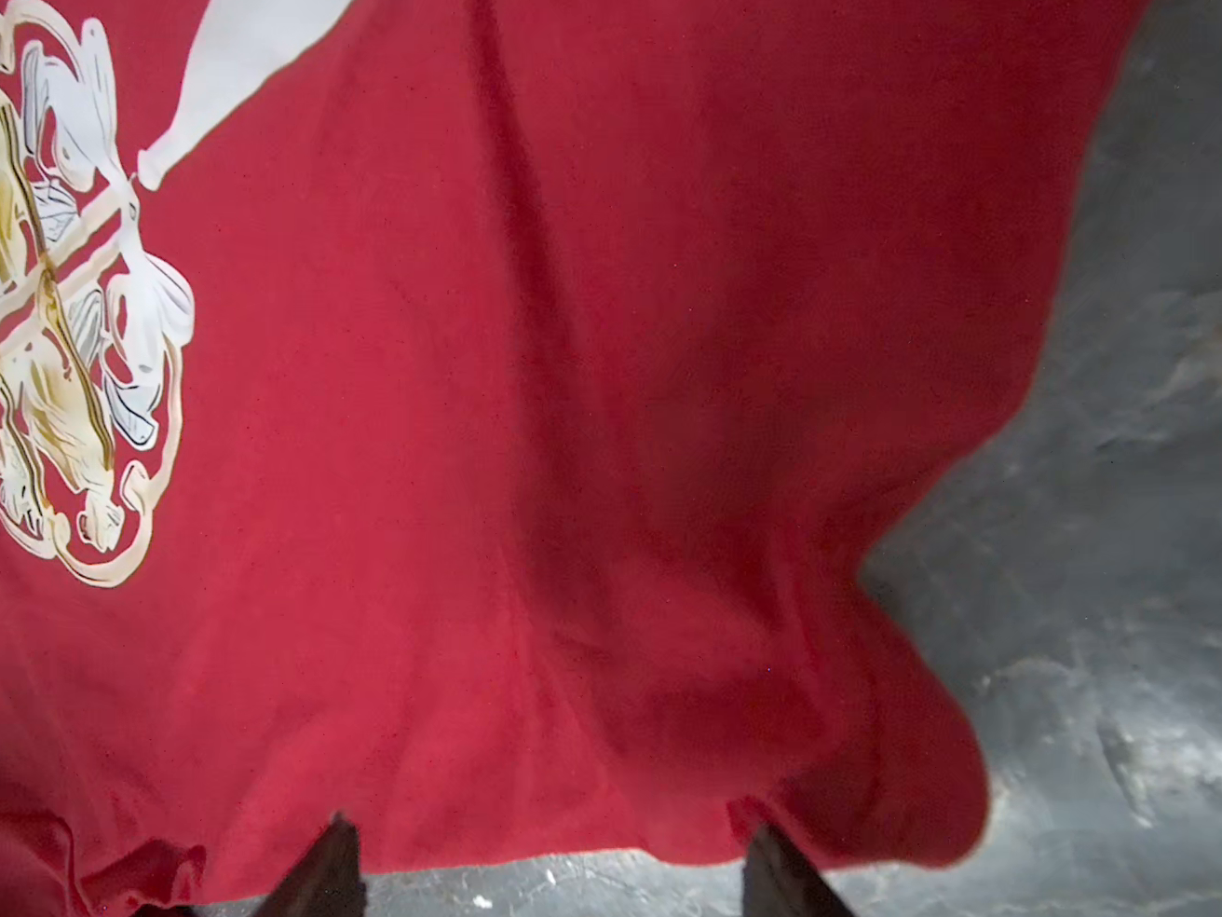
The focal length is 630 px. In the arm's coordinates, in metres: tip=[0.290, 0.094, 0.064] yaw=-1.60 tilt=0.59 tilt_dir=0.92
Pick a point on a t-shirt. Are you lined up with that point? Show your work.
T-shirt: at (391, 359)
Going straight down, the gripper lands at: (649, 721)
Offset right in the image ≈ -0.069 m
Offset up in the image ≈ 0.072 m
Image right, in the arm's axes = (cos(yaw), sin(yaw)) = (cos(-1.60), sin(-1.60)) = (-0.029, -1.000)
Image up, in the arm's axes = (-sin(yaw), cos(yaw)) = (1.000, -0.029)
Move = offset right × image right + offset up × image up = -0.069 × (-0.029, -1.000) + 0.072 × (1.000, -0.029) = (0.074, 0.067) m
New position = tip + move = (0.290, 0.094) + (0.074, 0.067) = (0.364, 0.161) m
Length of the move = √(0.074² + 0.067²) = 0.100 m
Lined up (within 0.02 m)? 0.100 ≥ 0.02, so no
